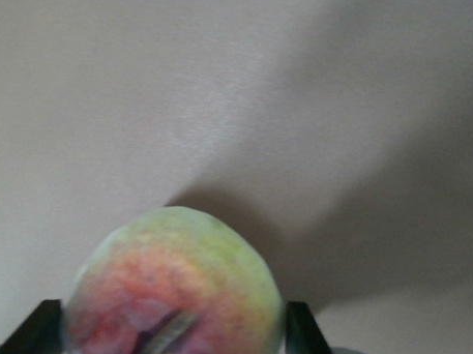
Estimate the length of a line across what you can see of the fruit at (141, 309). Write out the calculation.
True span: about 7.6 cm
Edges: (65, 309), (282, 309)
Apparent span = 282 - 65 = 217 px
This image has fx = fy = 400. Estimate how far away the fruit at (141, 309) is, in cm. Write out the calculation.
Distance from the camera = focal length * true span / apparent span = 400 * 7.6 / 217 = 14.0 cm
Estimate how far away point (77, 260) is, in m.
0.207
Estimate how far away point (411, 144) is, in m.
0.144
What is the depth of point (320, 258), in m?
0.163
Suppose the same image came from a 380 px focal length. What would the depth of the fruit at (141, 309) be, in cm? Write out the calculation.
Distance from the camera = focal length * true span / apparent span = 380 * 7.6 / 217 = 13.3 cm
